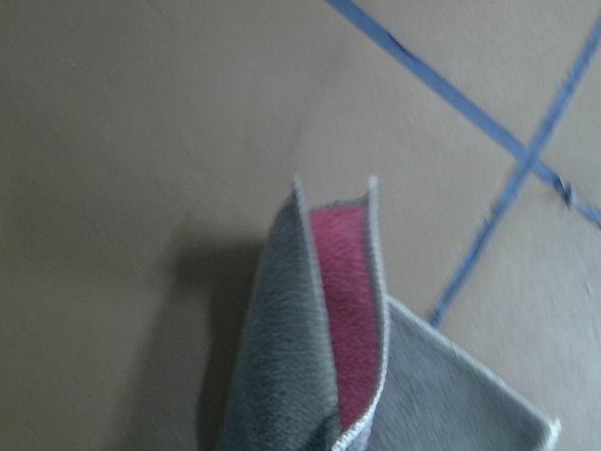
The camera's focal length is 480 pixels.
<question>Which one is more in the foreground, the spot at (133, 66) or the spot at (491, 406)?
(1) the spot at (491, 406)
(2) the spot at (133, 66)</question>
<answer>2</answer>
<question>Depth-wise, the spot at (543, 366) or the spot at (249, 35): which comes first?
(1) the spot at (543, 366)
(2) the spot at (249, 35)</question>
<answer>2</answer>
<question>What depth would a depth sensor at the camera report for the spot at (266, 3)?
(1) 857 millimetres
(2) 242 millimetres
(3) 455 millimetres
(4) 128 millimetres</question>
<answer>2</answer>
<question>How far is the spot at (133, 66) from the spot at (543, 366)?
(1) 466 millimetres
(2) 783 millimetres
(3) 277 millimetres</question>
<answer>3</answer>
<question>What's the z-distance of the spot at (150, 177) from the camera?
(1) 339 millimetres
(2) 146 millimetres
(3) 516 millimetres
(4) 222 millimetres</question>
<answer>4</answer>
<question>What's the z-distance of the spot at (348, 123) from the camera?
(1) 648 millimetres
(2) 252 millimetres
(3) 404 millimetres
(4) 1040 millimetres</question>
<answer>2</answer>
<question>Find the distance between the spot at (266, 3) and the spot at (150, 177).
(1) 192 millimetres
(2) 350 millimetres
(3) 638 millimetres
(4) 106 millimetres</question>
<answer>4</answer>
